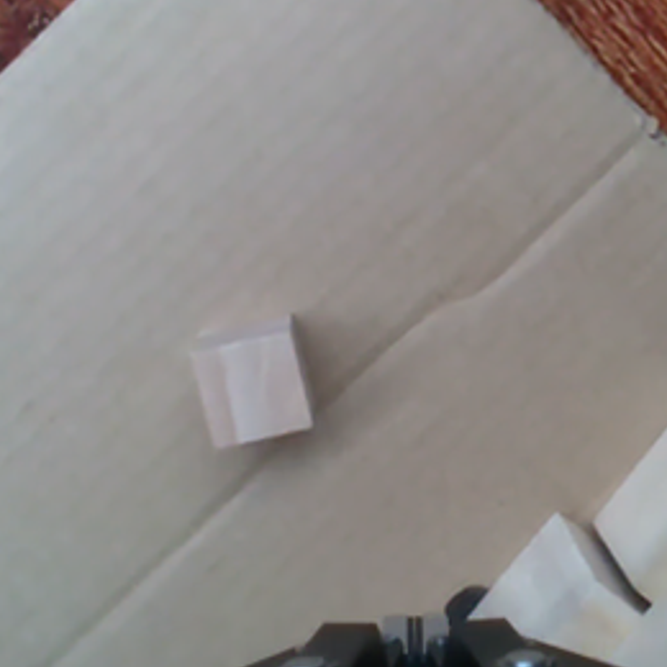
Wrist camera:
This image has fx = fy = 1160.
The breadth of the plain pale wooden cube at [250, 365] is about 0.03 m.
